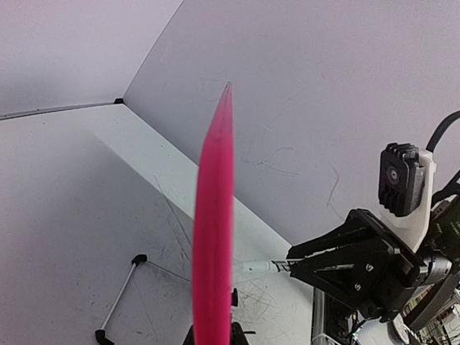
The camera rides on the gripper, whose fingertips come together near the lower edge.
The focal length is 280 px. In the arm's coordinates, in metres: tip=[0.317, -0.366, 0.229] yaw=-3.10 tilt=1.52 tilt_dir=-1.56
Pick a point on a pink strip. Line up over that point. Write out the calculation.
Pink strip: at (213, 236)
Spot straight below the gripper: below the picture
Gap right in the picture ≈ -0.029 m
Gap up in the picture ≈ -0.009 m, after correcting for the viewing angle (in raw pixels, the point is above the landing spot)
Picture right, in the arm's axes = (cos(yaw), sin(yaw)) = (cos(-3.10), sin(-3.10)) = (-0.999, -0.042)
Picture up, in the arm's axes = (-sin(yaw), cos(yaw)) = (0.042, -0.999)
Move = gap right × picture right + gap up × picture up = -0.029 × (-0.999, -0.042) + (-0.009) × (0.042, -0.999) = (0.029, 0.010) m
New position = tip + move = (0.317, -0.366) + (0.029, 0.010) = (0.346, -0.356) m
Length of the move = √(0.029² + 0.010²) = 0.031 m
Lined up before moving (within 0.02 m)? 0.031 ≥ 0.02, so no
